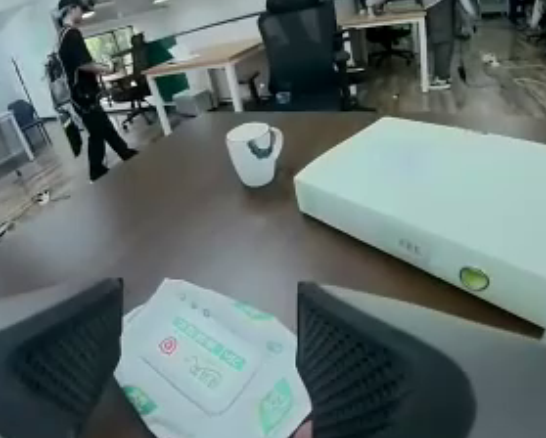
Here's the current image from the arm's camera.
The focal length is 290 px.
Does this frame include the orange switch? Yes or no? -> no
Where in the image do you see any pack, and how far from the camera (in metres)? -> (212, 372), 0.24 m
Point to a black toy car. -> no black toy car visible
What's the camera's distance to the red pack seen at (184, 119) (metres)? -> not in frame
